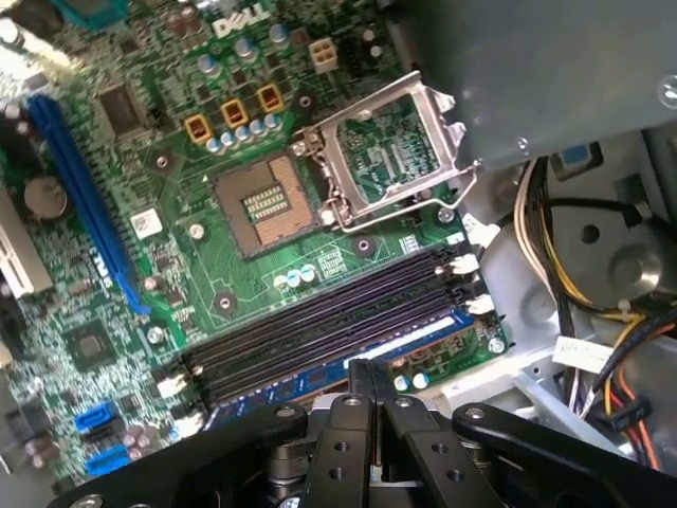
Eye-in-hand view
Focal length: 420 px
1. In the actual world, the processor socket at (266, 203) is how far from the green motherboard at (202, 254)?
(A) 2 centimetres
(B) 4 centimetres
B
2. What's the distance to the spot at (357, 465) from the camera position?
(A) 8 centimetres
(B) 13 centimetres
A
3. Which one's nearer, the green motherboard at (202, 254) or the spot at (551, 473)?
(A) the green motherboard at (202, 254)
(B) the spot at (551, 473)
B
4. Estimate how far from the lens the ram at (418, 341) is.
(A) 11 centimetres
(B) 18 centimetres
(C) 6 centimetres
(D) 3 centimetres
B
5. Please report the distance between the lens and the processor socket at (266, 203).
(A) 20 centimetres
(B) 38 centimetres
A
